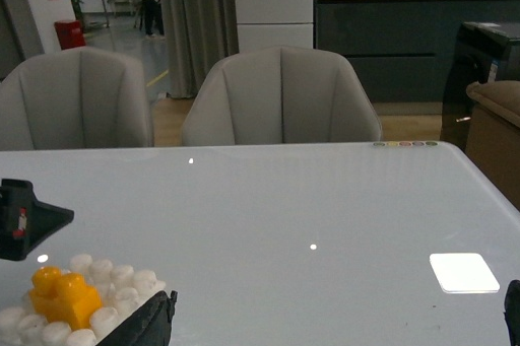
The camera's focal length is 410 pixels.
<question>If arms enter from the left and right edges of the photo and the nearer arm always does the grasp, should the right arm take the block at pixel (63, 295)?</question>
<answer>No.</answer>
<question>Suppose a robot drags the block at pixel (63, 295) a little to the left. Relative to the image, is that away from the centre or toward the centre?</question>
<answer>Away from the centre.</answer>
